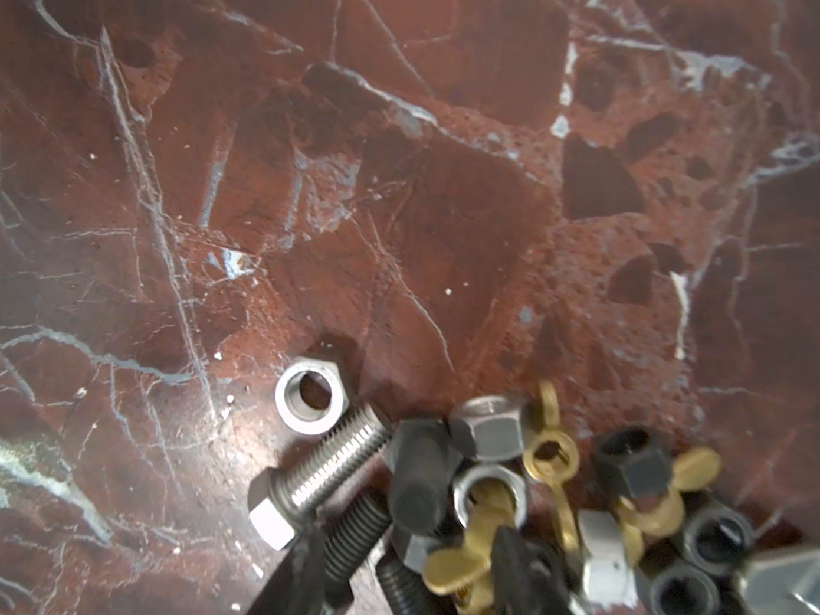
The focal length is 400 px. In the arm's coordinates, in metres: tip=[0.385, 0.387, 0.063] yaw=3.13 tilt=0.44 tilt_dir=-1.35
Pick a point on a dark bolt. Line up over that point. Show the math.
Dark bolt: pixel (423, 460)
Where the gripper would land: (413, 519)
Offset right in the image: about 0.002 m
Offset up in the image: about 0.011 m
Image right, in the arm's axes = (cos(yaw), sin(yaw)) = (cos(3.13), sin(3.13)) = (-1.000, 0.012)
Image up, in the arm's axes = (-sin(yaw), cos(yaw)) = (-0.012, -1.000)
Move = offset right * image right + offset up * image up = 0.002 * (-1.000, 0.012) + 0.011 * (-0.012, -1.000) = (-0.002, -0.011) m
Target = tip + move = (0.385, 0.387) + (-0.002, -0.011) = (0.383, 0.376) m
Length of the move = sqrt((-0.002)^2 + (-0.011)^2) = 0.011 m
Lined up before the move (within 0.02 m)? 0.011 < 0.02, so yes
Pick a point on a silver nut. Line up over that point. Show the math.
Silver nut: pixel (490, 423)
Where the gripper would land: (413, 519)
Offset right in the image: about 0.021 m
Offset up in the image: about 0.020 m
Image right, in the arm's axes = (cos(yaw), sin(yaw)) = (cos(3.13), sin(3.13)) = (-1.000, 0.012)
Image up, in the arm's axes = (-sin(yaw), cos(yaw)) = (-0.012, -1.000)
Move = offset right * image right + offset up * image up = 0.021 * (-1.000, 0.012) + 0.020 * (-0.012, -1.000) = (-0.021, -0.020) m
Target = tip + move = (0.385, 0.387) + (-0.021, -0.020) = (0.364, 0.367) m
Length of the move = sqrt((-0.021)^2 + (-0.020)^2) = 0.029 m
Lined up before the move (within 0.02 m)? 0.029 >= 0.02, so no
